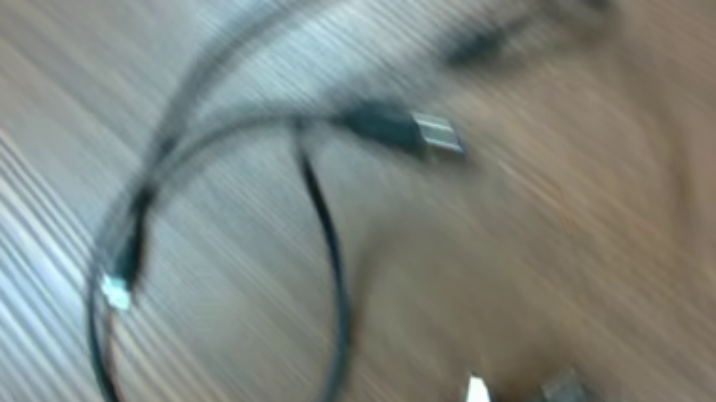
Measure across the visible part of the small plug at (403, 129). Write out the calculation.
Physical span ≈ 4.3 cm
Edges: (345, 111), (461, 148)
Apparent span = √((461 - 345)² + (148 - 111)²) = 122 px
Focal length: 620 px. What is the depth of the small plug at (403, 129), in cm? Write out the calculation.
Distance = focal length · physical span / apparent span = 620 · 4.3 / 122 = 21.9 cm
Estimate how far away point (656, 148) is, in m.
0.185
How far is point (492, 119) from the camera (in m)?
0.202
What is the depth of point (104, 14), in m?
0.261
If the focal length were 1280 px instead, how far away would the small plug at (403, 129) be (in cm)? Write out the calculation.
Distance = focal length · physical span / apparent span = 1280 · 4.3 / 122 = 45.1 cm
